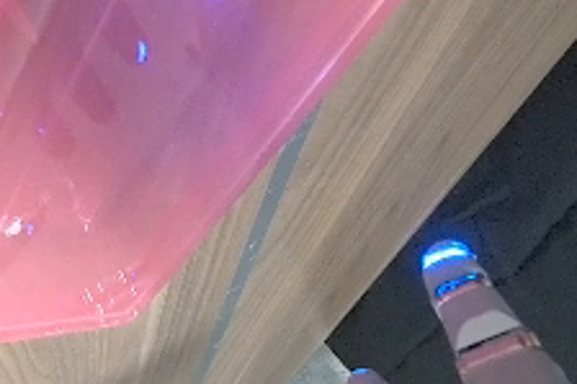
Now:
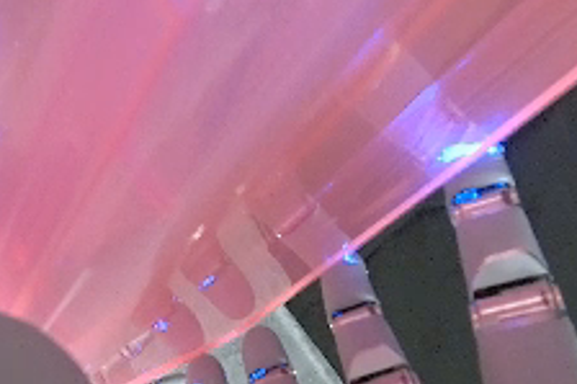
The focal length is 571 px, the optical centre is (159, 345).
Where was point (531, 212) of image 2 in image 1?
out of view
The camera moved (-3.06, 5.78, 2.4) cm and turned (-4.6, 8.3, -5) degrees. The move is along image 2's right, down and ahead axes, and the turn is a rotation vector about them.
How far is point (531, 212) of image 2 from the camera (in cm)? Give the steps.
Match in image 1: out of view, so can't triangulate
Estimated depth ≈ 60.7 cm
